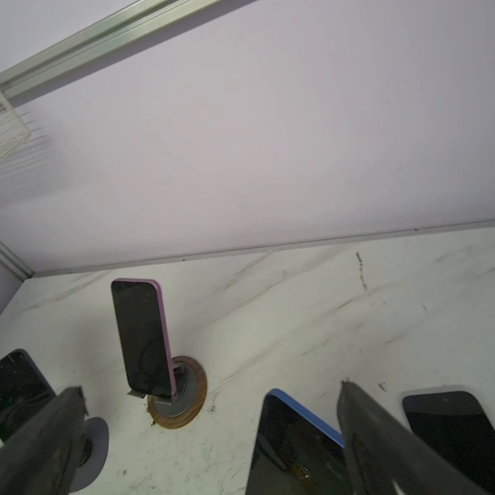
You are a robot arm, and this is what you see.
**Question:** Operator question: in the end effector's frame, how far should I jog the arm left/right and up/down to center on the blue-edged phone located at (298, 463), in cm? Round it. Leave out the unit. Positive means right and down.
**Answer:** (6, 13)

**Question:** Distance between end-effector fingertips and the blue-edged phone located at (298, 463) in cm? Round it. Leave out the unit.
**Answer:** 16

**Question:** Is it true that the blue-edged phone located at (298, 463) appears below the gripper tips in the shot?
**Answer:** yes

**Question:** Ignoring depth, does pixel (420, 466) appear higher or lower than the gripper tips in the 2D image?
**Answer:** lower

